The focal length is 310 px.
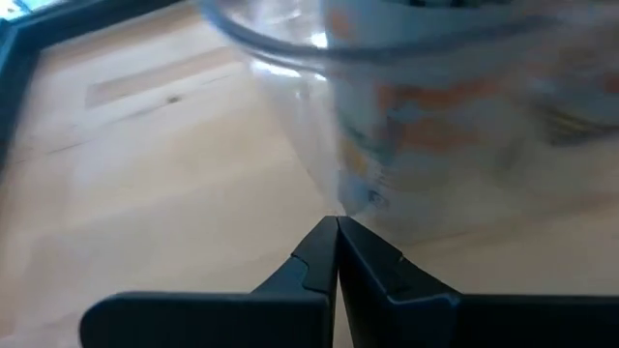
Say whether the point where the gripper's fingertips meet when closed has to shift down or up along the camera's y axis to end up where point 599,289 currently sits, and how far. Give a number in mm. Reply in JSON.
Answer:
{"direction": "down", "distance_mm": 21}

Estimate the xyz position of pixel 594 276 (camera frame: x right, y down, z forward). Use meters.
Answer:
(0.103, 0.037, 0.113)

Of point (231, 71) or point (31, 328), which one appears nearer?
point (31, 328)

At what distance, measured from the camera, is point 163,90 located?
212mm

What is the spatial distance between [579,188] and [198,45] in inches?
9.48

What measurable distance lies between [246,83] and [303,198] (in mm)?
92

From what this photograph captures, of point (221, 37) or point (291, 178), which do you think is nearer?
point (291, 178)

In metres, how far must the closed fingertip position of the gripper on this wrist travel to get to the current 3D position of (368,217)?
0.033

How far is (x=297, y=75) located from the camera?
7.52 inches

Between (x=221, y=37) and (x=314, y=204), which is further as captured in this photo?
(x=221, y=37)

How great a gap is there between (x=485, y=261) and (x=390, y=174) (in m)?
0.052

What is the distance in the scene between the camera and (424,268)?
12.5 cm

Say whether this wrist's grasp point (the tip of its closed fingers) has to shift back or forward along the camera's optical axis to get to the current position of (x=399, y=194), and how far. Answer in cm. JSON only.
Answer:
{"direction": "forward", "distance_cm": 3.0}

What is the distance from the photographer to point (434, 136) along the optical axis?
15.0 cm

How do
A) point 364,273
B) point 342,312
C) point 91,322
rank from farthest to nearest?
point 342,312 → point 364,273 → point 91,322

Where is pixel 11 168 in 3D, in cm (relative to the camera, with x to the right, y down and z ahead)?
(-19.5, -0.5, 20.1)

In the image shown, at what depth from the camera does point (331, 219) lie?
10.2 cm

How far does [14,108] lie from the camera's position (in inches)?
8.91

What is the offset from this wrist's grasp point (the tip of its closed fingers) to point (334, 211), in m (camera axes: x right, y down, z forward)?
(0.000, -0.003, 0.036)

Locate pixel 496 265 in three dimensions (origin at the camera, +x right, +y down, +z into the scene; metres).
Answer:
(0.072, 0.034, 0.120)

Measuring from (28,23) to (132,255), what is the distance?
0.240 metres

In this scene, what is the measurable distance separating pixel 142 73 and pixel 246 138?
4.42 inches

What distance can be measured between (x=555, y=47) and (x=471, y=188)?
0.095m

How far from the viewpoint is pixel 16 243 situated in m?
0.173

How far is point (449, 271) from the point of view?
123 mm

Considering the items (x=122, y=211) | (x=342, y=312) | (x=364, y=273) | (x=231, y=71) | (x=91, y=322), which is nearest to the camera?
(x=91, y=322)

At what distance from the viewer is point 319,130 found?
6.59 inches
